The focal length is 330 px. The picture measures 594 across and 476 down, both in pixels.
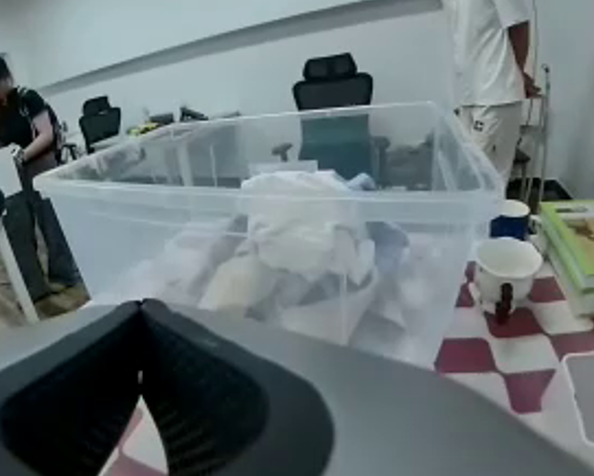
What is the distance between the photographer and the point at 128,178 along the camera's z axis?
641mm

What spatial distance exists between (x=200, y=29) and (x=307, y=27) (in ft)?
3.108

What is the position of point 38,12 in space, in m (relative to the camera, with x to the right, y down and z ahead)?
(-2.988, -2.739, 2.549)

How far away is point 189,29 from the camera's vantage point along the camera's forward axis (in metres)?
2.477

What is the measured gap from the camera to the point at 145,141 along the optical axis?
0.678 metres

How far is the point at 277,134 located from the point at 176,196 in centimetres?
41.9

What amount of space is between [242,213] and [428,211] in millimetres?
160

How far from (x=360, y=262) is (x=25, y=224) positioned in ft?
6.438

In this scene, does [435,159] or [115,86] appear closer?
[435,159]

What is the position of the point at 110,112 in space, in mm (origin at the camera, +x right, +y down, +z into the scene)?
(-1754, -1185, 2714)

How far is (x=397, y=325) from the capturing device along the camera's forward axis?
0.365 m

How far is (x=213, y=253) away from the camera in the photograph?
37.5cm

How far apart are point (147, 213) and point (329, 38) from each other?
8.494 ft

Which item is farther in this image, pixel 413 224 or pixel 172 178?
pixel 172 178

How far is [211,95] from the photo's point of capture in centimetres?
286.0

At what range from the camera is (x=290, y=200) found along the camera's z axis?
0.981 feet

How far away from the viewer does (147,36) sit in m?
2.564

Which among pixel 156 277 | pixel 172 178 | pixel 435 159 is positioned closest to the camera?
pixel 156 277

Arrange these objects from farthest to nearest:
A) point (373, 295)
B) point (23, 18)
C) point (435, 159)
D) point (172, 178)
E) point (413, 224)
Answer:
1. point (23, 18)
2. point (172, 178)
3. point (435, 159)
4. point (373, 295)
5. point (413, 224)

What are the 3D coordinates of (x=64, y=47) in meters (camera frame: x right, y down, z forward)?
(-2.595, -2.206, 2.771)

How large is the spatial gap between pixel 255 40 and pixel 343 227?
2.762 metres

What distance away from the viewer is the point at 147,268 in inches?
17.37
